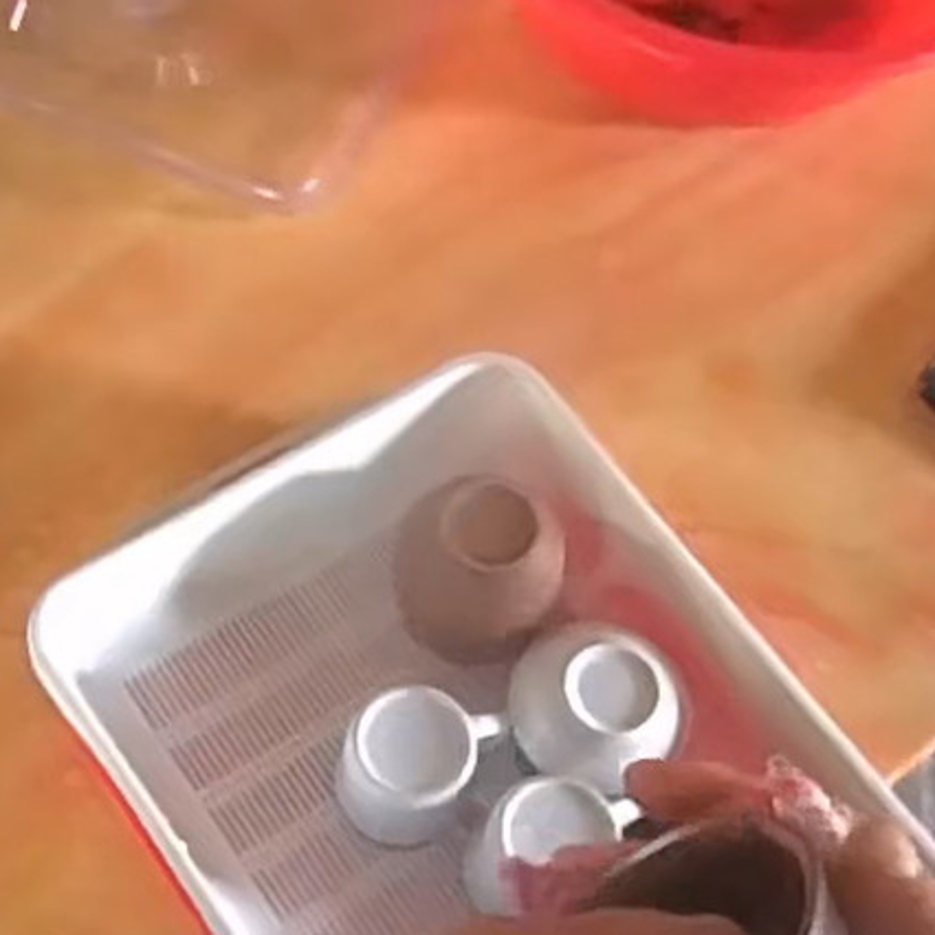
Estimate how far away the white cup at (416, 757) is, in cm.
56.5
